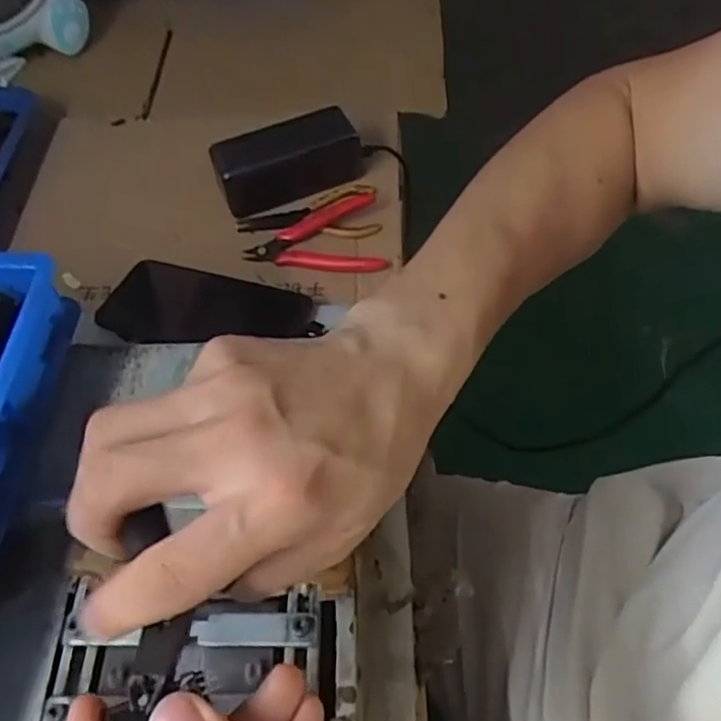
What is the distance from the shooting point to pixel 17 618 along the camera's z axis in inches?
12.76

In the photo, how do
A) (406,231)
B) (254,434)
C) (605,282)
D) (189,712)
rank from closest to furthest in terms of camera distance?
(189,712)
(254,434)
(605,282)
(406,231)

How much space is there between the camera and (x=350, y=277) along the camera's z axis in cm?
56.6

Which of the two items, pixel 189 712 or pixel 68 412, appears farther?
pixel 68 412

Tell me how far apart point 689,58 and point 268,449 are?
306 mm

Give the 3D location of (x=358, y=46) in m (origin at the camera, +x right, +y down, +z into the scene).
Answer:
(-0.003, -0.445, 0.942)

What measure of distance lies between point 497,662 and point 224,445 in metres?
0.39

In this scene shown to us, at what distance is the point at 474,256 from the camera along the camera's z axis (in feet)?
1.01

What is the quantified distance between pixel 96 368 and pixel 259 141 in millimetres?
297

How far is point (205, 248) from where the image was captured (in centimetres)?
58.4

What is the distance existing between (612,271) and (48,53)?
660 mm

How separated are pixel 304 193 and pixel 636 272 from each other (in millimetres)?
294

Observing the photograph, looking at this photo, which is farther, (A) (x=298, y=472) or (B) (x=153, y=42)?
(B) (x=153, y=42)

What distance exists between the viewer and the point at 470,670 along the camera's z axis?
510mm

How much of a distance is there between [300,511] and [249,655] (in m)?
0.14

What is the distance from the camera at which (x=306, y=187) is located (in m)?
0.61

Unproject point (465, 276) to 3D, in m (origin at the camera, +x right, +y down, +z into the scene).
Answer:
(0.047, -0.038, 0.299)

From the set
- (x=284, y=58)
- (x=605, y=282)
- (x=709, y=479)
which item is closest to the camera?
(x=709, y=479)

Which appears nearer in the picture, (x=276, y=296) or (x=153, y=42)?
(x=276, y=296)

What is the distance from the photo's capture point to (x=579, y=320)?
562 mm

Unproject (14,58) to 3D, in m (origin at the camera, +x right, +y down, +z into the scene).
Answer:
(-0.382, -0.333, 0.735)

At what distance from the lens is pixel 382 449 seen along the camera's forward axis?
245 millimetres

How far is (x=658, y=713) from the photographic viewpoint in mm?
332
